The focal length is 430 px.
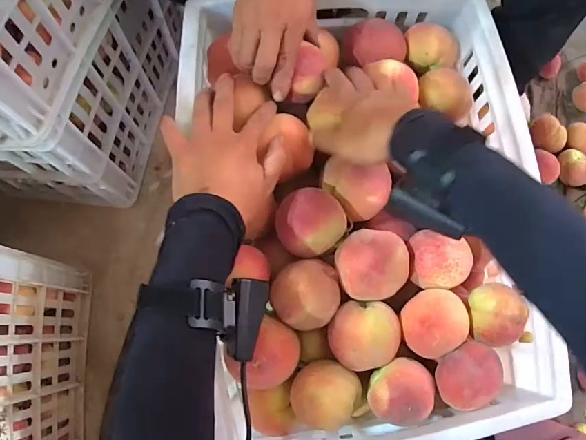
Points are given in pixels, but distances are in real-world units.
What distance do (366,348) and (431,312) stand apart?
0.070 meters

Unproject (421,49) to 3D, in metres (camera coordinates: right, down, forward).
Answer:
(0.147, -0.215, 0.476)

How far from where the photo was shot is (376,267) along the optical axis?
1.246 feet

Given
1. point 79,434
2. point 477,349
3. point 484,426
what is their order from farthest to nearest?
point 79,434 > point 477,349 > point 484,426

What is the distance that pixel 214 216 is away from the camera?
331 mm

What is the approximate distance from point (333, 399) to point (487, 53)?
40.8 cm

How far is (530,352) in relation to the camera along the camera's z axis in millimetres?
395

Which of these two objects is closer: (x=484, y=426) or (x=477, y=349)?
(x=484, y=426)

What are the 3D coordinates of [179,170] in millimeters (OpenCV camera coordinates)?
(-102, -46, 369)

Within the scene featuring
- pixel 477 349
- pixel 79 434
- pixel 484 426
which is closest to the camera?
pixel 484 426

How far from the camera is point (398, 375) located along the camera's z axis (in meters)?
0.370

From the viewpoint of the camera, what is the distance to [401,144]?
0.299 m

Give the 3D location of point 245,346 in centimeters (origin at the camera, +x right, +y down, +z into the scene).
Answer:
(-4.1, 10.2, 33.8)

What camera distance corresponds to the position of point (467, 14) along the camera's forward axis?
449 mm

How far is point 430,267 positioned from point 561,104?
0.592 metres

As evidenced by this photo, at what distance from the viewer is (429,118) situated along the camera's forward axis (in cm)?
29.4

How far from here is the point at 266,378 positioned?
373 mm

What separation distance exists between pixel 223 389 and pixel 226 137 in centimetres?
22.6

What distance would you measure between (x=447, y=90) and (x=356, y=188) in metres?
0.174

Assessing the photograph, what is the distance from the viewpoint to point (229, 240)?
0.333 meters

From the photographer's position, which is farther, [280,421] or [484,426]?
[280,421]

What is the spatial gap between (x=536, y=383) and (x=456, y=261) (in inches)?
6.52

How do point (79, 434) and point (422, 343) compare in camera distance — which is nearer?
point (422, 343)
